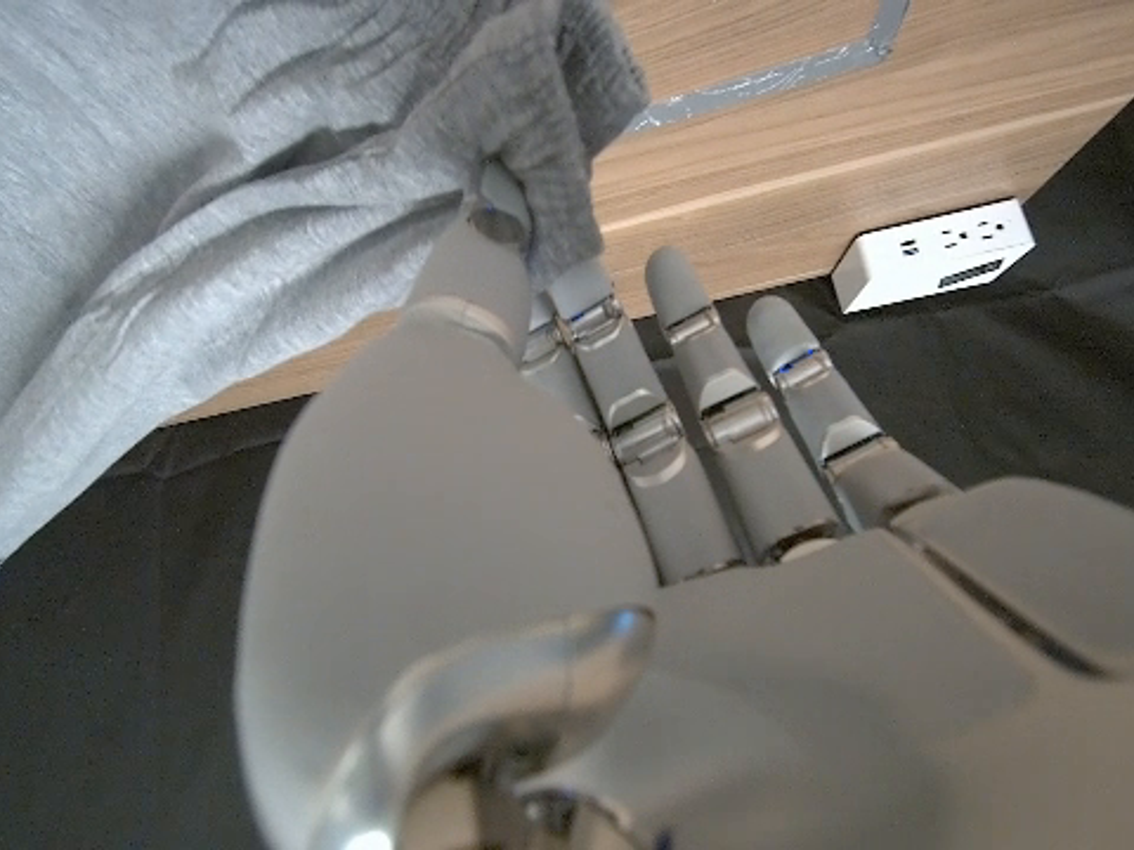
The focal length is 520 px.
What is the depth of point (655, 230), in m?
0.444
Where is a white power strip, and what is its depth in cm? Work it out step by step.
Position in the image: (922, 258)
Opposite edges: (924, 221), (940, 290)
Size in the image = √((940 − 924)² + (290 − 221)²) = 71 px
Real size ≈ 6.7 cm
Distance from the camera = focal length × real size ÷ size in the image = 520 × 6.7 ÷ 71 = 49.1 cm
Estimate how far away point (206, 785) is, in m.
0.562
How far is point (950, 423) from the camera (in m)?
0.508
